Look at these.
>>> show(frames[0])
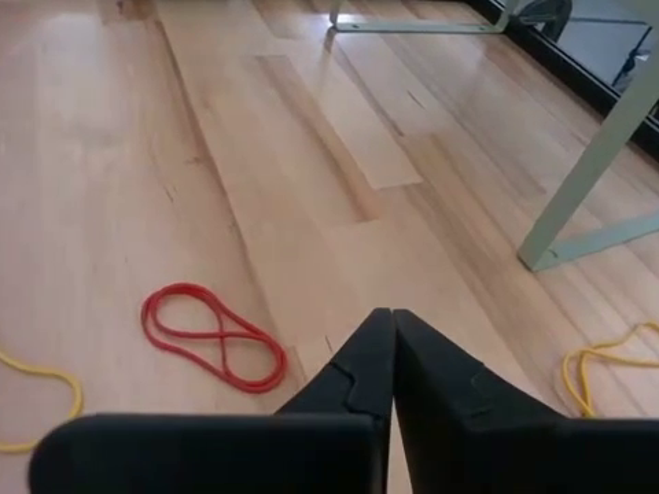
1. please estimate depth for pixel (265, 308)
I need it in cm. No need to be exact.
22
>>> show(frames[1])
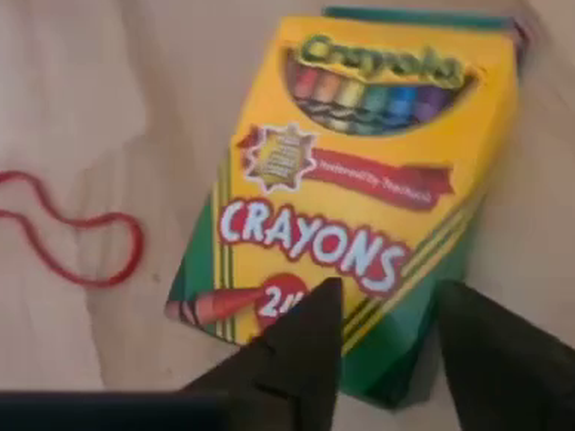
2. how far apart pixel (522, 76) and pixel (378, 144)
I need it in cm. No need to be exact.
5
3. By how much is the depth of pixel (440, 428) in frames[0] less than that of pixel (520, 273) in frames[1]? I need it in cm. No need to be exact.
6
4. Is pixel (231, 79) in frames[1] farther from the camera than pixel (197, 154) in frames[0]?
no
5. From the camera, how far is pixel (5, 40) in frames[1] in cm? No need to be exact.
27
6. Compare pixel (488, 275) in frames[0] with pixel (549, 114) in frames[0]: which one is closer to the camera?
pixel (488, 275) in frames[0]
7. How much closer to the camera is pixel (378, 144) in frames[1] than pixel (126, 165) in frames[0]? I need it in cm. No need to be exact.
12
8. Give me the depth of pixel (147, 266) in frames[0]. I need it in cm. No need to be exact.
23
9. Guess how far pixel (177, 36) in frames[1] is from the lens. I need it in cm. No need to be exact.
21
